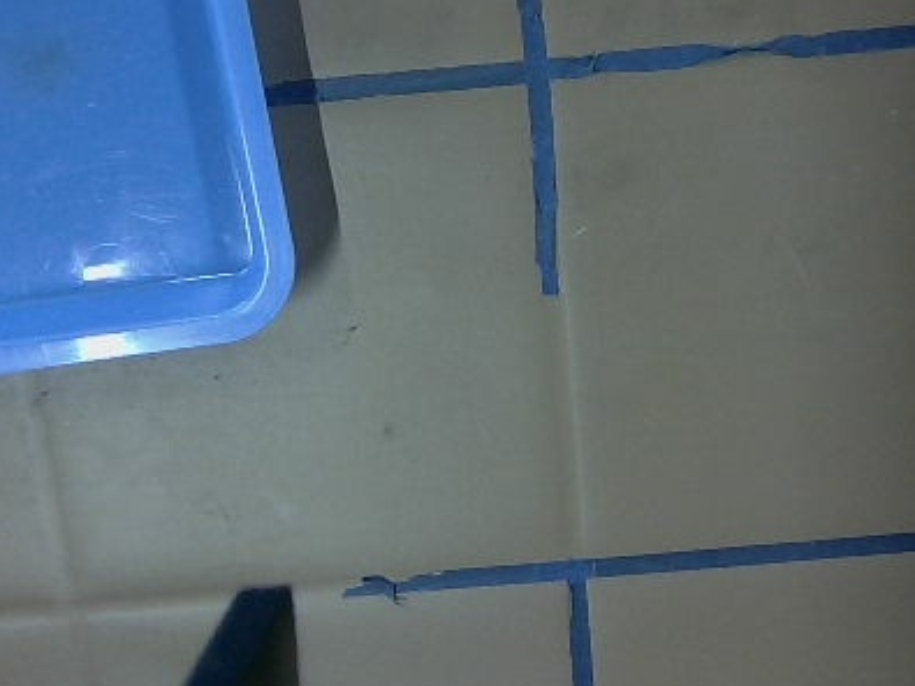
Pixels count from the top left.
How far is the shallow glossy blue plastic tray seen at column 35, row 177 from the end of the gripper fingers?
About 40.4 cm
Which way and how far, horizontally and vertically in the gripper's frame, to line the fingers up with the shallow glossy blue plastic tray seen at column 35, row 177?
23.6 cm left, 4.0 cm up
